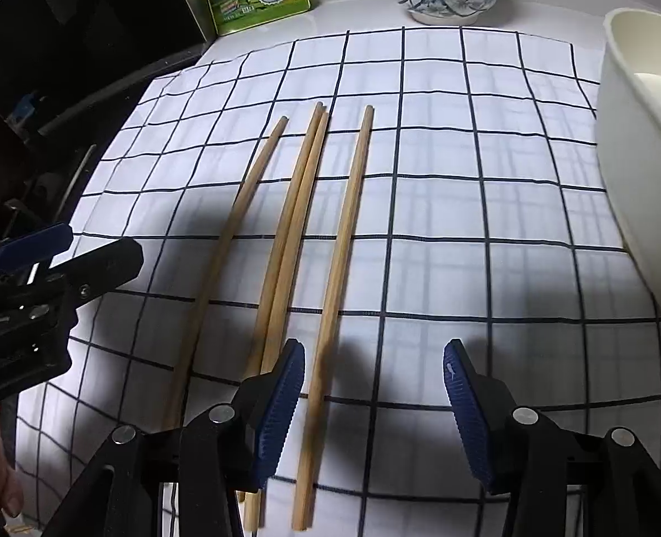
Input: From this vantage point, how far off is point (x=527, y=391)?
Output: 11.6 cm
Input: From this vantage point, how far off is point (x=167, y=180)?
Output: 22.6 cm
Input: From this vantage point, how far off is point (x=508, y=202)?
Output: 15.5 cm
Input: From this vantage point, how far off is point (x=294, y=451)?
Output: 12.9 cm
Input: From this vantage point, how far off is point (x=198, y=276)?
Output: 18.1 cm
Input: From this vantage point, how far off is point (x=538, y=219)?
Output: 14.7 cm
